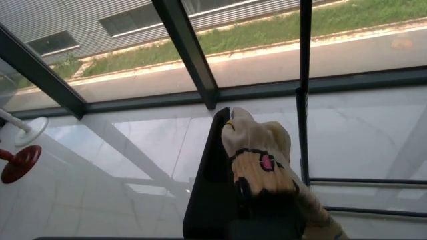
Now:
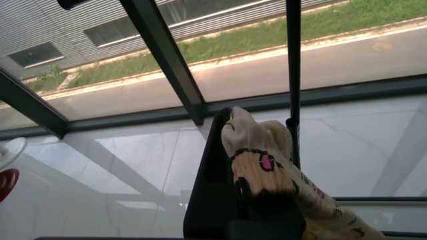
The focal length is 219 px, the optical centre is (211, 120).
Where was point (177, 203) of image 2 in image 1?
[184, 189]
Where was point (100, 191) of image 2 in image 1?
[112, 175]
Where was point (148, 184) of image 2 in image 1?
[158, 171]
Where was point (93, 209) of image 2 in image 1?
[105, 192]
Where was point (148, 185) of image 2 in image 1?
[158, 173]
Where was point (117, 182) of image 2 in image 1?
[128, 168]
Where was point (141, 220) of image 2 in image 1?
[150, 205]
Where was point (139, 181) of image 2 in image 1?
[149, 168]
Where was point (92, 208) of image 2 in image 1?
[104, 191]
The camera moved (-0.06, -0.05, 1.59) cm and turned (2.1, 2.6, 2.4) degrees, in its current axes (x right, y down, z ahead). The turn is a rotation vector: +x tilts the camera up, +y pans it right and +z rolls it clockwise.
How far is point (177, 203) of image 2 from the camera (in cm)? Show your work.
In image 1: (184, 189)
Lens distortion: small
Corrected for the turn = (184, 189) rotated by (-2.1, -2.6, -2.4) degrees = (177, 200)
Parallax in y = 200 − 203 = -3 px, too small to triangulate
Depth ≈ 96.1 cm
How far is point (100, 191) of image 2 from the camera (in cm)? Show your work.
In image 1: (112, 175)
Lens distortion: small
Corrected for the turn = (112, 175) rotated by (-2.1, -2.6, -2.4) degrees = (101, 189)
Parallax in y = 189 − 191 = -2 px, too small to triangulate
Depth ≈ 113.2 cm
